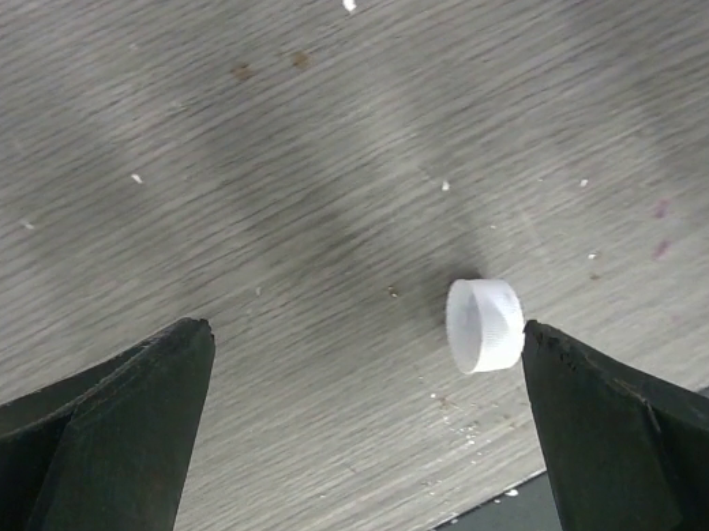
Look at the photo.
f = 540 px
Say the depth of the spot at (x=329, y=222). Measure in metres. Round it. 0.17
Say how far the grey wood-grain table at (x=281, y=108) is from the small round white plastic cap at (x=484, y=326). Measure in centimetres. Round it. 9
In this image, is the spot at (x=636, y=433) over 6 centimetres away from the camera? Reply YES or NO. YES.
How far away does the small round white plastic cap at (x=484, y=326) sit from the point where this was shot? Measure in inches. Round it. 6
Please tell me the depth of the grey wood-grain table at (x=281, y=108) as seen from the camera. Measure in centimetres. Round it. 16
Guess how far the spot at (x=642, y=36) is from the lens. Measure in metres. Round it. 0.17
